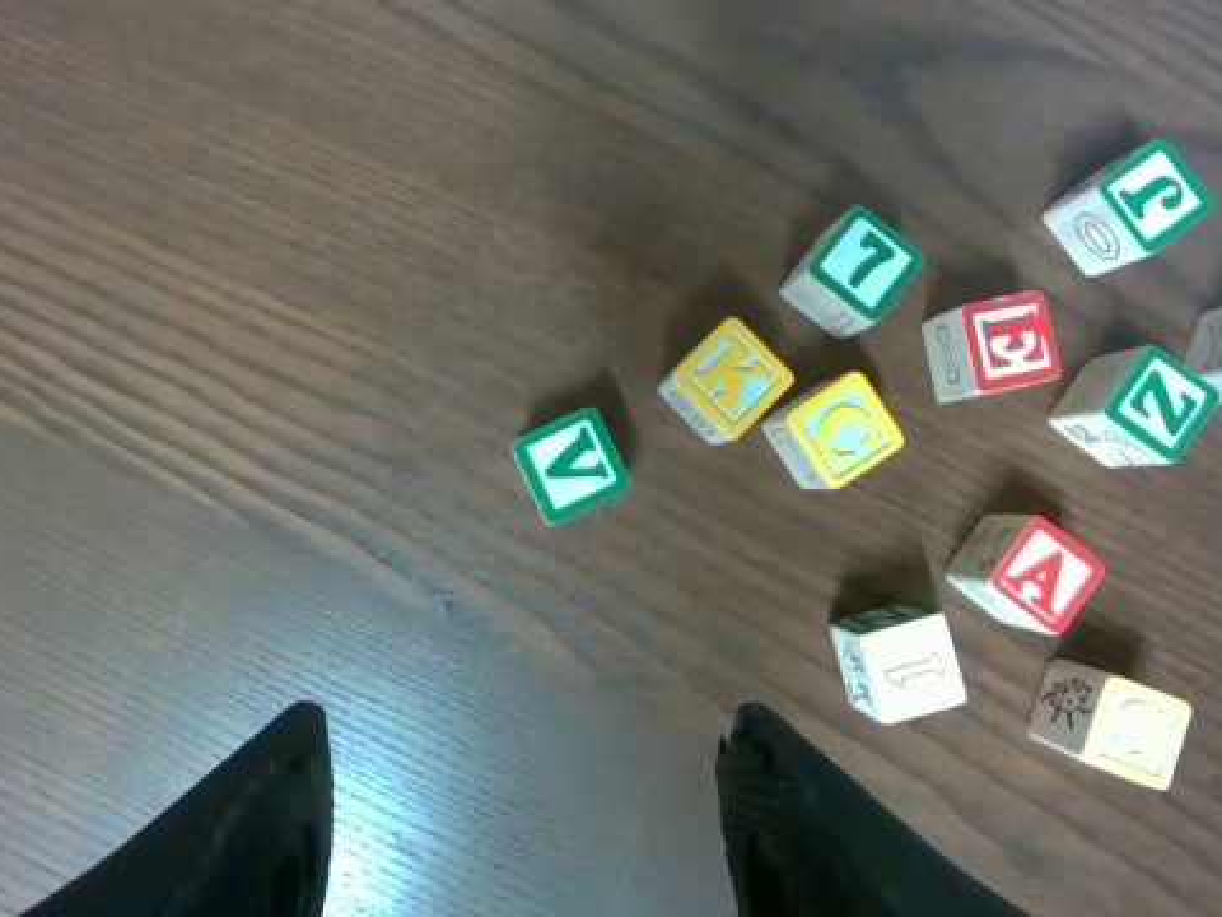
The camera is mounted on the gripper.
Q1. For the green-faced cube at [1134, 408] to end up at the yellow-faced cube at [726, 383], does it shift right or left?
A1. left

Q2. Looking at this image, is the yellow-faced cube at [726, 383] too wide for a gripper whose fingers open to 6 cm? Yes or no?
A2. no

